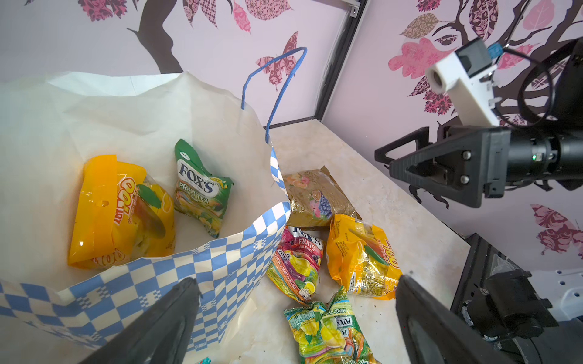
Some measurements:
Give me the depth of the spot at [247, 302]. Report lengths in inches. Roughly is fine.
~14 in
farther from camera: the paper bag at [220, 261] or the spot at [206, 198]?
the spot at [206, 198]
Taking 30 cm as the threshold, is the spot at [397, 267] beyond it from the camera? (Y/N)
Y
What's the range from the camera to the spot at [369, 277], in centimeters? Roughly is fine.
~39 cm
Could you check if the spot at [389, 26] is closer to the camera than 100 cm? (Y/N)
Y
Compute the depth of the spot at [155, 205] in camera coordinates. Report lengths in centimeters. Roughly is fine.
~36 cm
